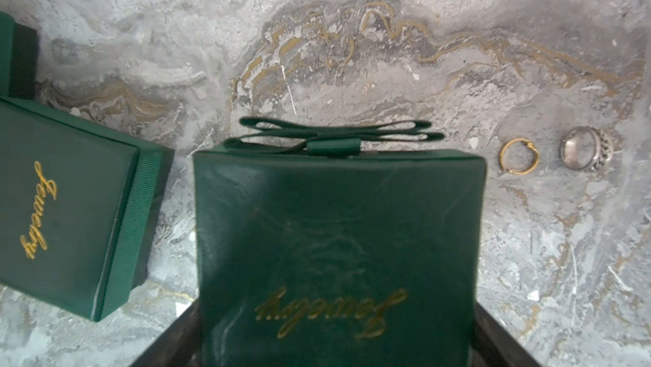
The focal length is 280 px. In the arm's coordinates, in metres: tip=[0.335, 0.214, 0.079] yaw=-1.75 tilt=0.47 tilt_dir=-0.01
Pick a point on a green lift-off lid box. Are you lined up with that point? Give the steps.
Green lift-off lid box: at (64, 190)
Spot straight below the gripper: (348, 244)
Offset right in the picture ≈ -0.138 m
Offset up in the picture ≈ 0.032 m
Picture right, in the arm's axes = (cos(yaw), sin(yaw)) = (cos(-1.75), sin(-1.75)) = (-0.178, -0.984)
Picture up, in the arm's axes = (-sin(yaw), cos(yaw)) = (0.984, -0.178)
Move = offset right × picture right + offset up × picture up = -0.138 × (-0.178, -0.984) + 0.032 × (0.984, -0.178) = (0.056, 0.130) m
Target = tip + move = (0.335, 0.214) + (0.056, 0.130) = (0.391, 0.344) m
Distance to move = √(0.056² + 0.130²) = 0.142 m
Lined up (within 0.02 m)? 0.142 ≥ 0.02, so no
